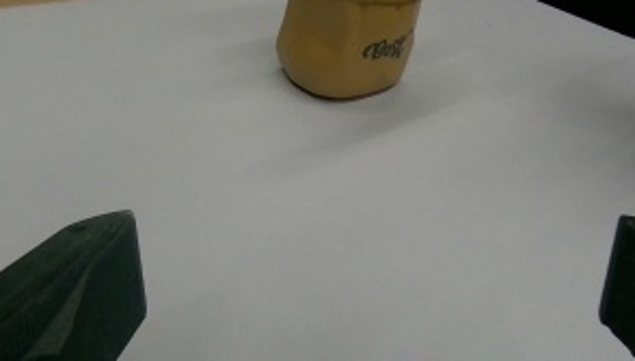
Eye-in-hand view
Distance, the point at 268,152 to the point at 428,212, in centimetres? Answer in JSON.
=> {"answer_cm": 8.4}
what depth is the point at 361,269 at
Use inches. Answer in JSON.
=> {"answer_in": 7.3}
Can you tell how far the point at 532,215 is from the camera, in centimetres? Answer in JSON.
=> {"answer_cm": 22.5}
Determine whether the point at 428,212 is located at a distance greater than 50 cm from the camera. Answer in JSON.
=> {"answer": false}
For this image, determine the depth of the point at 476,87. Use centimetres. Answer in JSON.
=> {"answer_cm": 32.6}
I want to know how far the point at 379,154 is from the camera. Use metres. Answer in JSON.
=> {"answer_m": 0.248}
